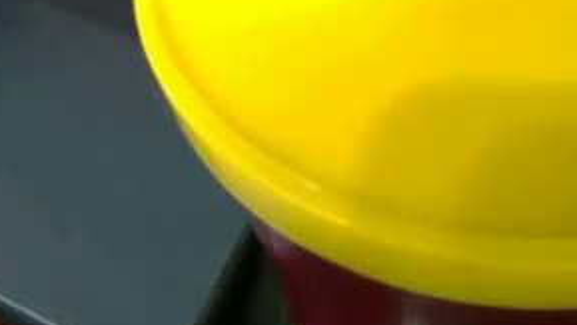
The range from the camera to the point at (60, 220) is 28.3 centimetres.
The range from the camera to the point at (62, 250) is 27.5 centimetres.
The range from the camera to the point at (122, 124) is 31.1 centimetres.
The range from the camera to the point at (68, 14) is 35.2 centimetres.
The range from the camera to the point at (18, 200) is 29.0 centimetres.
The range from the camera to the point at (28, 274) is 26.9 centimetres.
